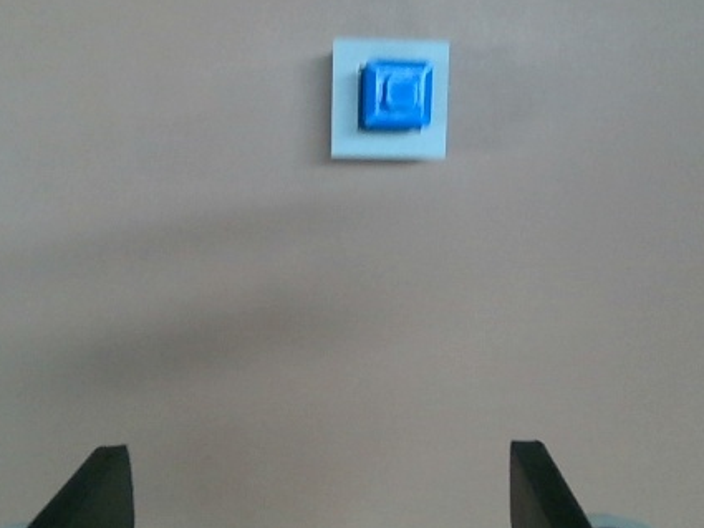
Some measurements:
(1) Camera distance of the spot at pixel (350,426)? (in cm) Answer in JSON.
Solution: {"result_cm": 62.1}
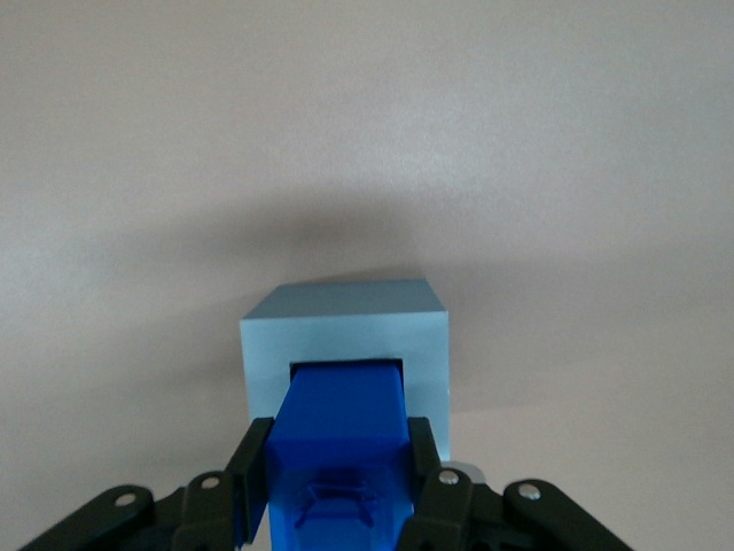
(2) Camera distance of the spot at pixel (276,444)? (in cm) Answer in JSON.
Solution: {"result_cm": 13.3}
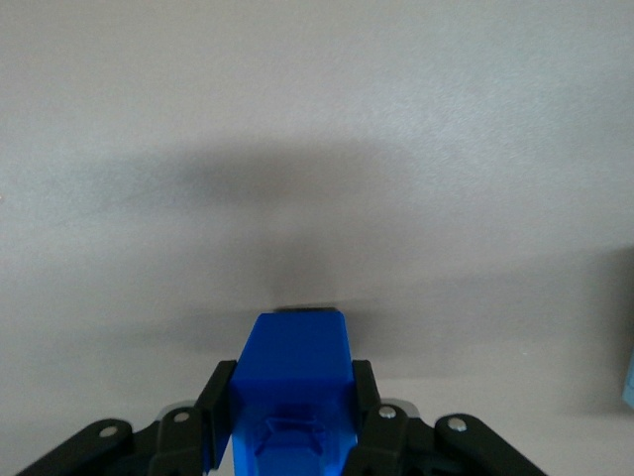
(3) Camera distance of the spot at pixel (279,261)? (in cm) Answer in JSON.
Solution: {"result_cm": 20.4}
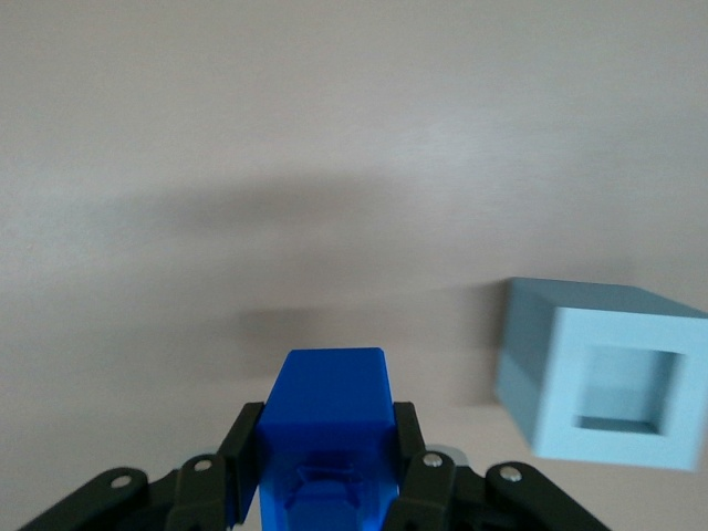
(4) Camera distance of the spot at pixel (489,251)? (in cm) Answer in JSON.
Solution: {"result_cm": 30.0}
